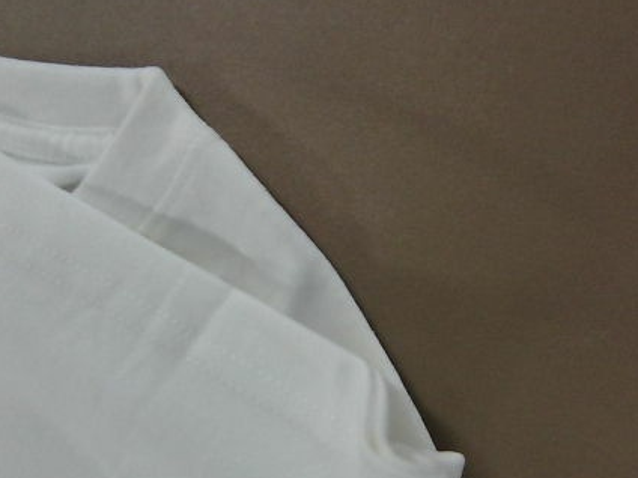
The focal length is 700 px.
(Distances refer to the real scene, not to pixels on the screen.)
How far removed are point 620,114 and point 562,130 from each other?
0.57 inches

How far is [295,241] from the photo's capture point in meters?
0.186

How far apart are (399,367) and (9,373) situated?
0.366 ft

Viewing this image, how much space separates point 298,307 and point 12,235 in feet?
0.279

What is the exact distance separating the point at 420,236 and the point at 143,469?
0.098 meters

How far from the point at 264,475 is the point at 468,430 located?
0.054 metres

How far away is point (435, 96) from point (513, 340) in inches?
2.60

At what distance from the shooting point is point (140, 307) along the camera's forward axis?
192mm

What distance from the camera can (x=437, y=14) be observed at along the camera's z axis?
0.592 feet

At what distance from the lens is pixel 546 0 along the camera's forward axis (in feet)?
0.575

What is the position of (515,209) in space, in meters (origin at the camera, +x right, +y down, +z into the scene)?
(0.050, -0.008, 0.177)

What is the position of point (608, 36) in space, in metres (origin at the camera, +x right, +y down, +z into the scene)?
(0.073, -0.051, 0.173)

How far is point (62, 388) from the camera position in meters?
0.198

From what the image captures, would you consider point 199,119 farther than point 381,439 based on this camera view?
Yes

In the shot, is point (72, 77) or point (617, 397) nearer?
point (617, 397)

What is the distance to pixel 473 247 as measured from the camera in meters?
0.179

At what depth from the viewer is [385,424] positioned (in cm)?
16.8

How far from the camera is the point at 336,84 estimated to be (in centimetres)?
18.5

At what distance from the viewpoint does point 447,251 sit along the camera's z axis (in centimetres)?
18.0

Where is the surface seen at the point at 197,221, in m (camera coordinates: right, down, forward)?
(-0.033, -0.005, 0.192)
